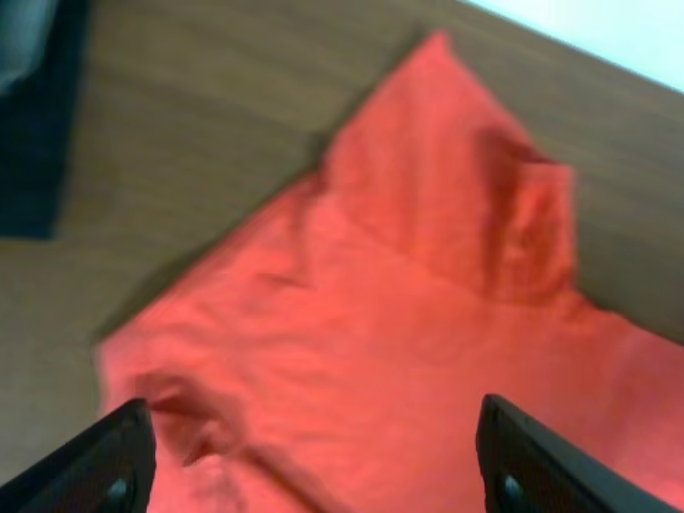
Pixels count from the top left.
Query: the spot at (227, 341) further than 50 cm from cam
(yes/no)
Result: No.
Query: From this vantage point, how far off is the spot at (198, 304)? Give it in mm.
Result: About 282 mm from the camera.
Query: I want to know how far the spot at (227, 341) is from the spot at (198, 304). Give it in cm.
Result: roughly 2.9 cm
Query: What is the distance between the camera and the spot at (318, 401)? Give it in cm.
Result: I'd say 29.6 cm.
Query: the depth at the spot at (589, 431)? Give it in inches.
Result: Maybe 13.8 in.
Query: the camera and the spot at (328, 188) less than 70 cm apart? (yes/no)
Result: Yes.
